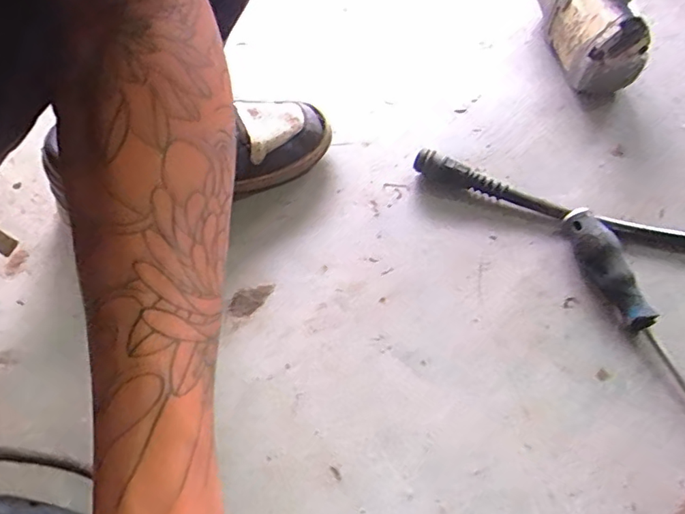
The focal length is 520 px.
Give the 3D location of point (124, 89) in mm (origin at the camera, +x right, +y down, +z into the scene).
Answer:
(-83, -64, 200)

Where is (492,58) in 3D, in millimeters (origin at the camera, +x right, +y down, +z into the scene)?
(179, -236, 623)

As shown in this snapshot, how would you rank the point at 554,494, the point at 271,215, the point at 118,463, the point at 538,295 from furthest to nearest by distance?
the point at 271,215 > the point at 538,295 > the point at 554,494 > the point at 118,463

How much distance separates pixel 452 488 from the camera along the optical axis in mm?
385

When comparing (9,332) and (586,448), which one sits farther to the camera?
(9,332)

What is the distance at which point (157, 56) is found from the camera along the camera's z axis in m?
0.202

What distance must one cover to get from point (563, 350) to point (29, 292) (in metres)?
0.480

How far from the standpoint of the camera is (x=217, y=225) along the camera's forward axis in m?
0.221

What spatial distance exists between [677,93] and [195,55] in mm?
594

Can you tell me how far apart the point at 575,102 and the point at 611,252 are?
216 mm

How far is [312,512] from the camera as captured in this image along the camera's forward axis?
1.255 feet

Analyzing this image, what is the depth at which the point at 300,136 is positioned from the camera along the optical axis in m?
0.517

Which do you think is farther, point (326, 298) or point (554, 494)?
point (326, 298)

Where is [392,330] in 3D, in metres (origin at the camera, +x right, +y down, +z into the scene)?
(0.043, 0.063, 0.451)

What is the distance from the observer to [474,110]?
0.585m

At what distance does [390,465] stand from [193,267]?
260 mm

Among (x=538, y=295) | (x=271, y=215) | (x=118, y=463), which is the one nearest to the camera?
(x=118, y=463)

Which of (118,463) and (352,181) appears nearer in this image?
(118,463)

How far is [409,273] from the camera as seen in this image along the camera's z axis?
47.7cm

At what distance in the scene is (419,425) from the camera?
410 mm

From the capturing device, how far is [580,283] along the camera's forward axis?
1.475 feet

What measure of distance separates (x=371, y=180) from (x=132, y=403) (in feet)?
1.237

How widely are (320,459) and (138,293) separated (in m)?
0.255
